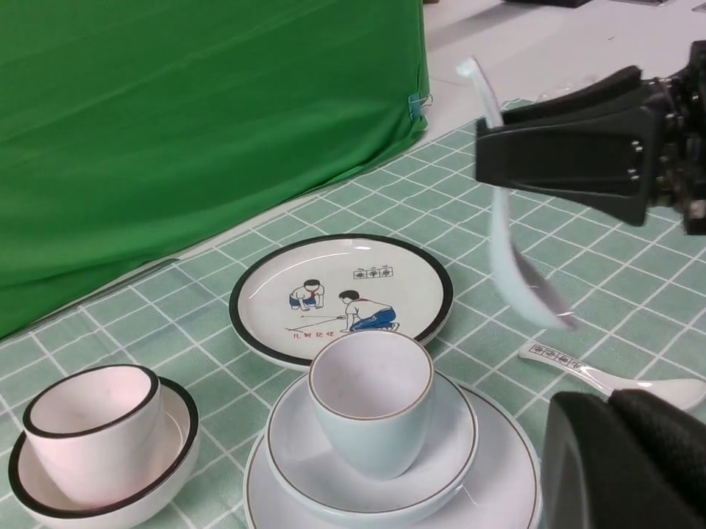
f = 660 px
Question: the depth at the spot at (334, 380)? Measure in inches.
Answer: 16 inches

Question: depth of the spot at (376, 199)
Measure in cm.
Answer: 74 centimeters

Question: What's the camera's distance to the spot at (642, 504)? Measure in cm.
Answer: 8 centimeters

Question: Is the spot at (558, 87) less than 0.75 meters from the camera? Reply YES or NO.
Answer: NO

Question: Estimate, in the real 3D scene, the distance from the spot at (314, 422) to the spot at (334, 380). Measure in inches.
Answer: 2 inches

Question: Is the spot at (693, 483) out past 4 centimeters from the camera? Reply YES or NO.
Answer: YES

